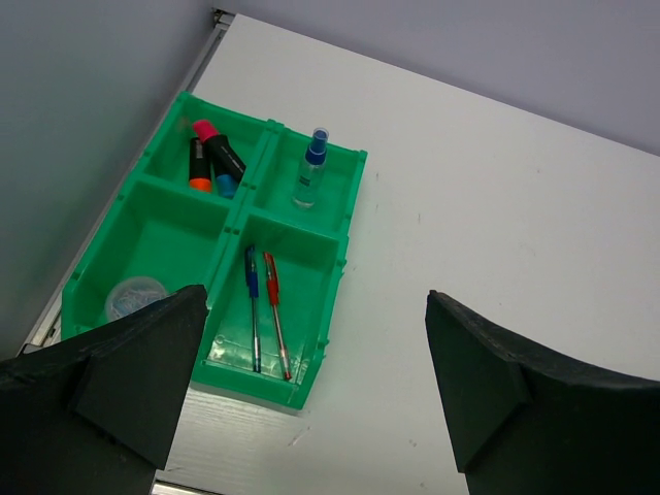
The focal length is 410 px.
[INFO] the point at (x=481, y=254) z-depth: 58 centimeters
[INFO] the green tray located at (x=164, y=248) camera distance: 47 centimeters
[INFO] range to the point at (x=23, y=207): 38 centimeters
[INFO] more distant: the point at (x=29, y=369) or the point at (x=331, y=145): The point at (x=331, y=145)
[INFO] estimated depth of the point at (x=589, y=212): 66 centimeters
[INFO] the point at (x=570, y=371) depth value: 7 centimeters
